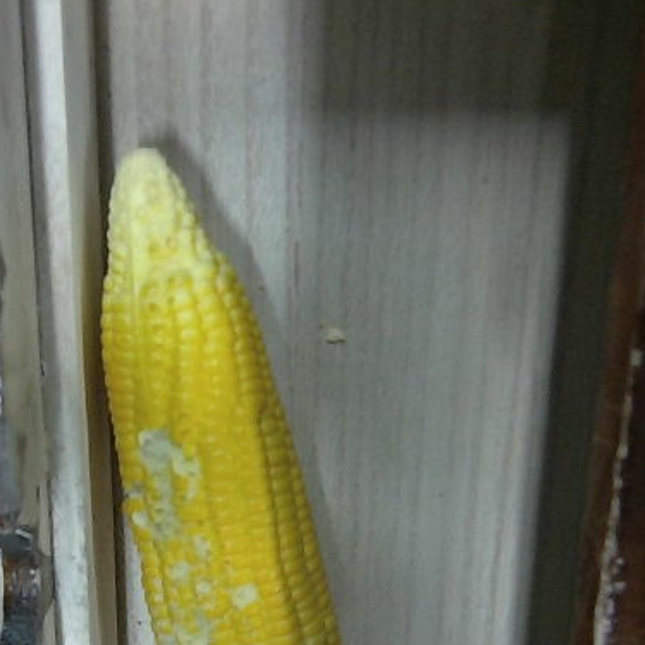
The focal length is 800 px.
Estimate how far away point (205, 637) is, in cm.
19.0
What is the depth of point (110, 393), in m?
0.18
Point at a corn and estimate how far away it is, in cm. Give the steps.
Position in the image: (215, 508)
Edge pixels: (124, 500), (295, 459)
Apparent size = sqrt((295 - 124)**2 + (500 - 459)**2) = 176 px
Real size ~ 4.1 cm
Distance from the camera = focal length * real size / apparent size = 800 * 4.1 / 176 = 18.6 cm
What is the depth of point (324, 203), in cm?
20.4
